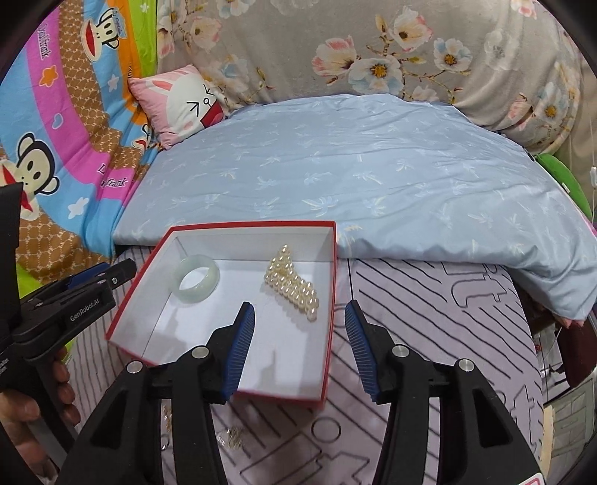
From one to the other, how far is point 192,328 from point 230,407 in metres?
0.11

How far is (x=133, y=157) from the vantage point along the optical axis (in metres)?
0.50

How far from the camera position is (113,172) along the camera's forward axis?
17.84 inches

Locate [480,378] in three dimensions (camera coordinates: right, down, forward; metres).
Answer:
(0.063, 0.045, 0.053)

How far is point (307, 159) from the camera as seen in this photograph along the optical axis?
435mm

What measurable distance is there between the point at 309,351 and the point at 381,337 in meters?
0.14

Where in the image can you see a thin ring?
[165, 442]

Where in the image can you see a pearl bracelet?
[293, 282]

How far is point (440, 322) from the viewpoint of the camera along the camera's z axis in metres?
0.21

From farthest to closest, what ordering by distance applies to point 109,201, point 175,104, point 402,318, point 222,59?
point 222,59, point 175,104, point 109,201, point 402,318

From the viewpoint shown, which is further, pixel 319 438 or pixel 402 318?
pixel 402 318

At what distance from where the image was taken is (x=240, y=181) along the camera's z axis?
404mm

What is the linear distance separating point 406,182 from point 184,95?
2.728ft

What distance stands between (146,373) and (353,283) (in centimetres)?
23.3

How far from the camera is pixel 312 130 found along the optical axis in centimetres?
57.8

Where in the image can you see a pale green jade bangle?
(197, 279)

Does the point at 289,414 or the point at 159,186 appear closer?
the point at 289,414

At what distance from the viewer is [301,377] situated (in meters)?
0.20

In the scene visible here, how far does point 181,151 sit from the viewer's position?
2.021ft

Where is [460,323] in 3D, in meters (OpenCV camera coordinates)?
(0.177, 0.080, 0.201)
